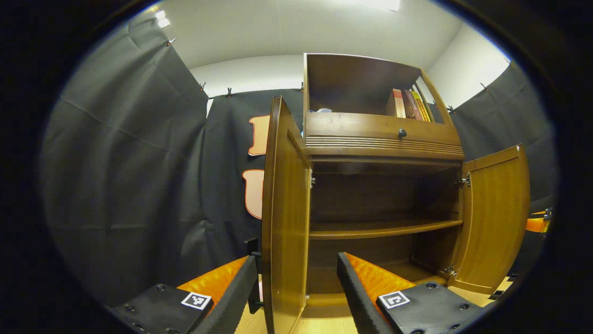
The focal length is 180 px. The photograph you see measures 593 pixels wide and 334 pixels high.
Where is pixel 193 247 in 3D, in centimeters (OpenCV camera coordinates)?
(-56.9, 48.5, 72.6)

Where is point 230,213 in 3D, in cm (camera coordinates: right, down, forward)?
(-41.1, 31.9, 98.2)

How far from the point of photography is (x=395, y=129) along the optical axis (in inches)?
17.97

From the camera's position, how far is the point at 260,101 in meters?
1.147

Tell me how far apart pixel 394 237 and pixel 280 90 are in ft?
4.234

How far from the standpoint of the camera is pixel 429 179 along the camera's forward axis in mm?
640

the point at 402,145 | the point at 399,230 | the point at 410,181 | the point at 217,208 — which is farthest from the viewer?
the point at 217,208

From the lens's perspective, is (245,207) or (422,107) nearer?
(422,107)

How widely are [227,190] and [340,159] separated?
79.2cm

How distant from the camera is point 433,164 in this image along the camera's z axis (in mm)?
420

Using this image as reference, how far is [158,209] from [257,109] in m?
0.929

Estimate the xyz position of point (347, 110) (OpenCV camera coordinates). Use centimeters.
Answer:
(29.2, -37.3, 91.4)

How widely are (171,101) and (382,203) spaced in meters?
1.239

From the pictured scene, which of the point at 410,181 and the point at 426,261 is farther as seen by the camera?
the point at 410,181

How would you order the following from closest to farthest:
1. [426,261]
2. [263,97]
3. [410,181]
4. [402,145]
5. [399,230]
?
[399,230] → [402,145] → [426,261] → [410,181] → [263,97]

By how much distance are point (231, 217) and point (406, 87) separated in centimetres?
138.0

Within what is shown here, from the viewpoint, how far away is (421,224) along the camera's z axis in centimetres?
45.7

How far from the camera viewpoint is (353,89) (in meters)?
0.855

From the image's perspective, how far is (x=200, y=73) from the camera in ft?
7.322

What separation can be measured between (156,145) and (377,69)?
1.139 metres

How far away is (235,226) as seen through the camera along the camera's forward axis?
96.8 centimetres

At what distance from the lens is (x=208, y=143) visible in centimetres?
100.7

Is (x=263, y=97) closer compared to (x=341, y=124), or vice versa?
(x=341, y=124)
